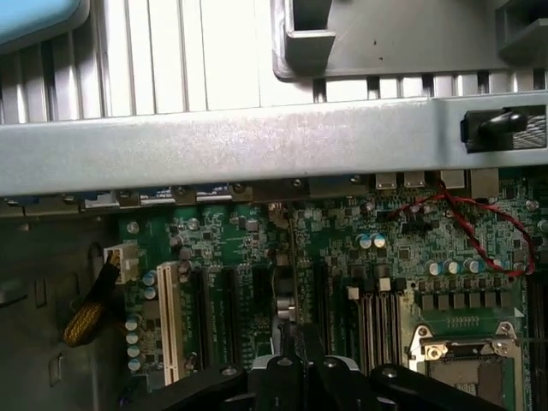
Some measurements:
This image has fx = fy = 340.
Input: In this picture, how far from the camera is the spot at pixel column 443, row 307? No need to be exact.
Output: 22 cm.
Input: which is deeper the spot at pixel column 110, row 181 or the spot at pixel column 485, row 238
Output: The spot at pixel column 485, row 238.
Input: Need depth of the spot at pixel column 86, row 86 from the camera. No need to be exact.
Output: 24 cm.
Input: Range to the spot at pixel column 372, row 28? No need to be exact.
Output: 24 cm.
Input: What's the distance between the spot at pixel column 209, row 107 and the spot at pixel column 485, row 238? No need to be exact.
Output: 21 cm.
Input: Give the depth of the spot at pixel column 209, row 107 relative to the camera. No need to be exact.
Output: 24 cm.
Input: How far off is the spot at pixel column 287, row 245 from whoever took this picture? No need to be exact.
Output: 23 cm.
